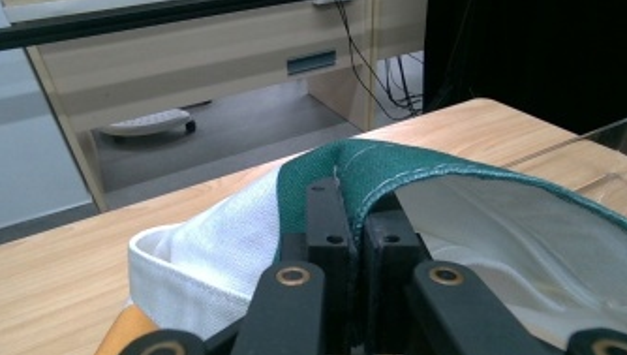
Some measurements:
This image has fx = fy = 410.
Input: Tell me how far into the scene point (363,92) sits, measured from the camera. (Unit: meters) Tell me briefly.
Output: Close to 1.82 m.
Input: What's the depth of point (147,190) in this frame? (Unit: meters) Tell me briefly.
Output: Close to 1.58 m.
Input: Check whether the distance from the camera to point (154,166) is below 1 m. Reply YES or NO.
Output: NO
Input: From where the camera is, is point (442,337) the more distant one compared to point (190,76)? Reply YES or NO.
Output: NO
Input: How far is point (190,76) located from point (442,337)? (Unit: meters) Tell me briefly.
Output: 1.49 m
Input: Need depth of point (2,273) from the camera. (Unit: meters) Tell me briefly.
Output: Around 0.41 m.
